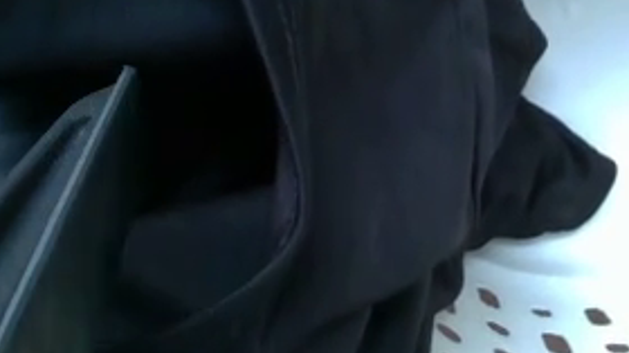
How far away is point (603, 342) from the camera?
0.35 meters

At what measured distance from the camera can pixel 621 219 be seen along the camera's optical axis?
1.411 feet

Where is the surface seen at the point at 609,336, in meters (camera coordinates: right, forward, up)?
(0.149, 0.360, -0.080)

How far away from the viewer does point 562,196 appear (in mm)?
418

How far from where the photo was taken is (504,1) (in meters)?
0.36

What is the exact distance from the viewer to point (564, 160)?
41.2 centimetres

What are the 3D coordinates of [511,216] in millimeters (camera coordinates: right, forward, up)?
(112, 405, -23)

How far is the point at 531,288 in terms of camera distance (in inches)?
15.80

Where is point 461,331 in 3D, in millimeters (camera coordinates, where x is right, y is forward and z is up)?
(68, 330, -70)

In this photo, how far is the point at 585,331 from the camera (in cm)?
36.5

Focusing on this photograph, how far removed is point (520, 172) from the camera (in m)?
0.39

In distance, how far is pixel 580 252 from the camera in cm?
43.2
